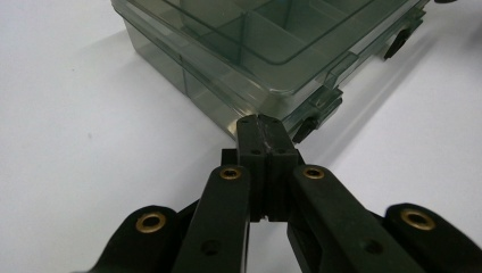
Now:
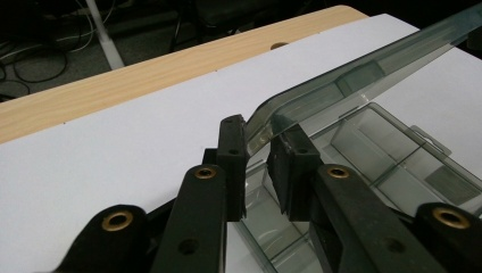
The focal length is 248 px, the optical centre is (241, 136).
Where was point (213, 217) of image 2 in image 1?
on the gripper
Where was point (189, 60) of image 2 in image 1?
out of view
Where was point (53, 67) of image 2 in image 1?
out of view
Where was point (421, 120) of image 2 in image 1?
out of view
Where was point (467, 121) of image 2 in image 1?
out of view
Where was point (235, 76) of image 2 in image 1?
out of view
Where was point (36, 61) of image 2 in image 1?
out of view
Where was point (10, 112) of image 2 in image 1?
out of view
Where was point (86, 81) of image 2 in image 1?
out of view
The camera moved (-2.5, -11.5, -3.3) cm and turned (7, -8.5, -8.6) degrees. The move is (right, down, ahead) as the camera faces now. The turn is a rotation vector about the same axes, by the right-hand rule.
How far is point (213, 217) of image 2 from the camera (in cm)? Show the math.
In image 1: it moves with the camera, so can't triangulate
Depth by eye ≈ 5.8 cm
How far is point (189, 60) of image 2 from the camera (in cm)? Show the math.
In image 1: out of view, so can't triangulate
Depth by eye ≈ 39.8 cm
